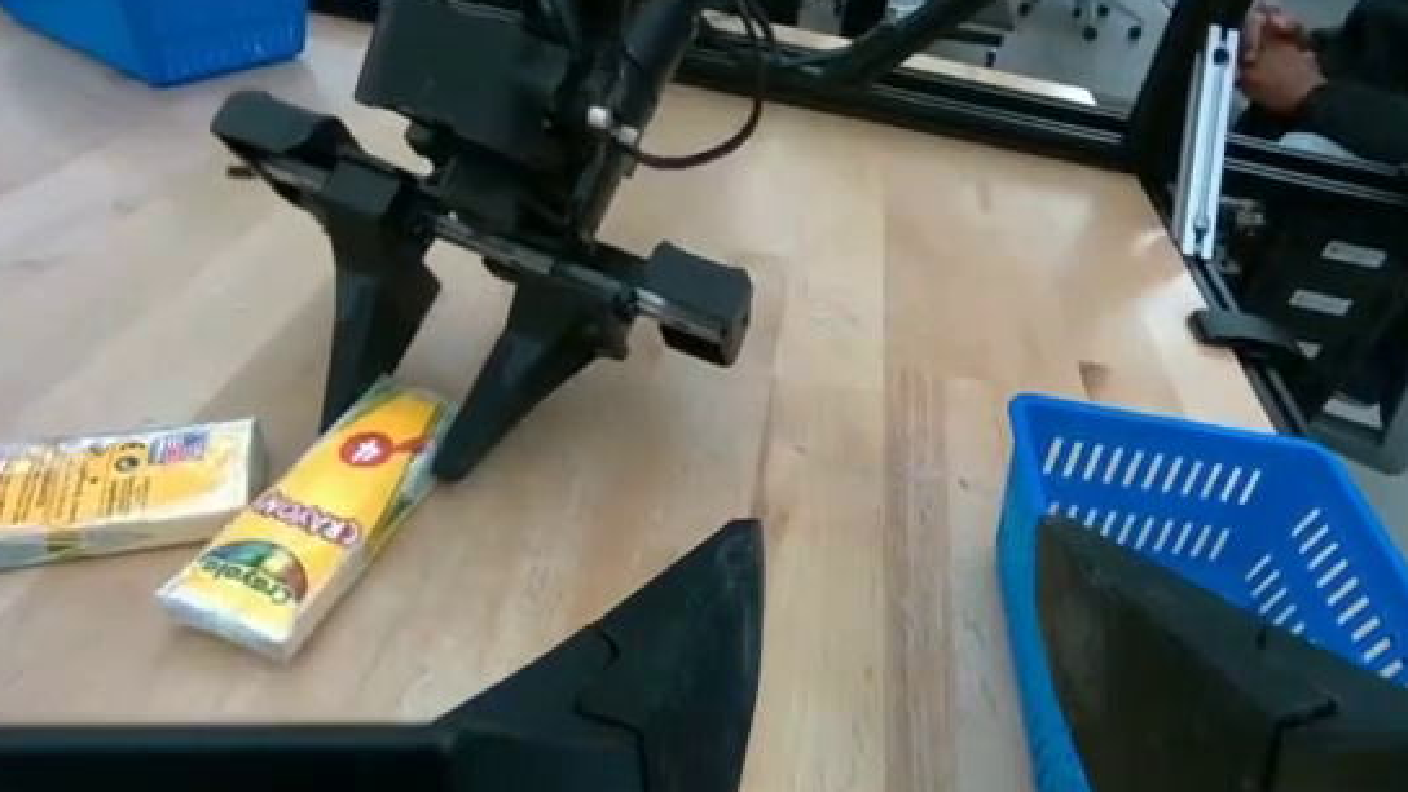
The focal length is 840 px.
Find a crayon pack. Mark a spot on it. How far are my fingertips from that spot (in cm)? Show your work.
Where the fingertips would meet: at (894, 546), depth: about 11.0 cm
Crayon pack: at (314, 518), depth: about 22.9 cm
Forward = object depth - fingertip depth = 22.9 - 11.0 = 11.9 cm
Right of the fingertips: about -14.8 cm
Down from the fingertips: about 1.4 cm
Straight-line distance = sqrt(forward^2 + right^2 + down^2) = sqrt(11.9^2 + (-14.8)^2 + 1.4^2) = 19.0 cm
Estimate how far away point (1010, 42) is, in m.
3.452
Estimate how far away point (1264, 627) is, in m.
0.073
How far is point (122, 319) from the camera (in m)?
0.298
